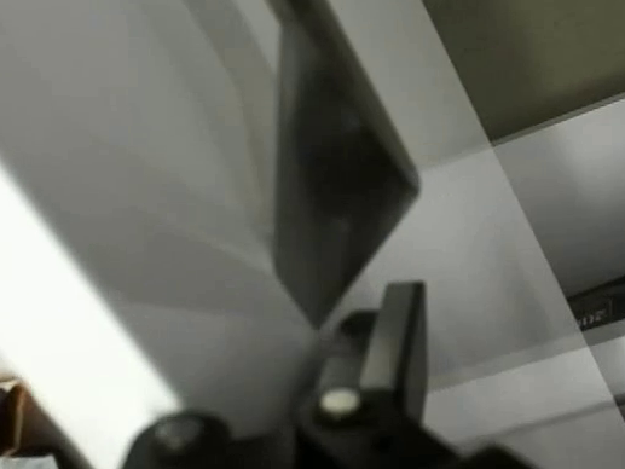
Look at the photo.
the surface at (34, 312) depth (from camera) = 12.5 centimetres
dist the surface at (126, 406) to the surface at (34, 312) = 1.7 centimetres
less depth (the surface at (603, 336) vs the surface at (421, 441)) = the surface at (421, 441)
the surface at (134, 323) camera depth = 12.5 centimetres
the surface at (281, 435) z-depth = 12.1 centimetres
